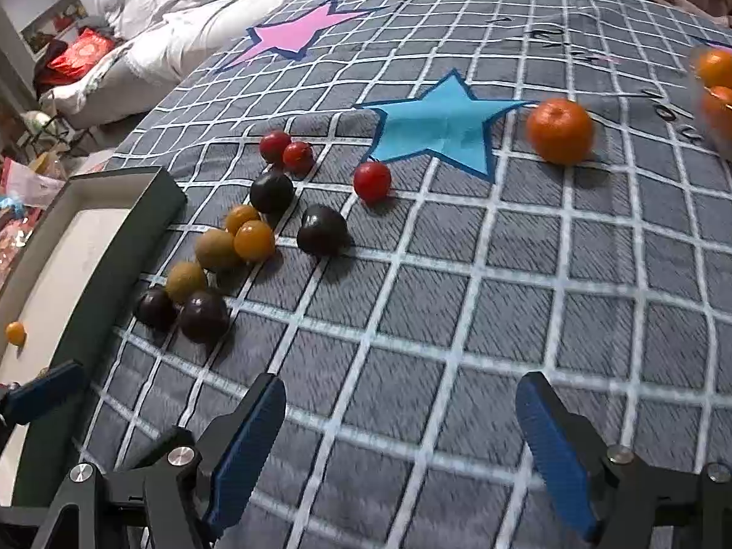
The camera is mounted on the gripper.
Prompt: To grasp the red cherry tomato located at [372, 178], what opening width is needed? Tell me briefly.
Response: Around 20 mm, I'd say.

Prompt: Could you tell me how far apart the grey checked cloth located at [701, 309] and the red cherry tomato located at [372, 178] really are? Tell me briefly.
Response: Straight line: 180 mm.

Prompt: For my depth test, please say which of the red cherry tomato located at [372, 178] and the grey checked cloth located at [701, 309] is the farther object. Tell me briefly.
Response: The red cherry tomato, by depth.

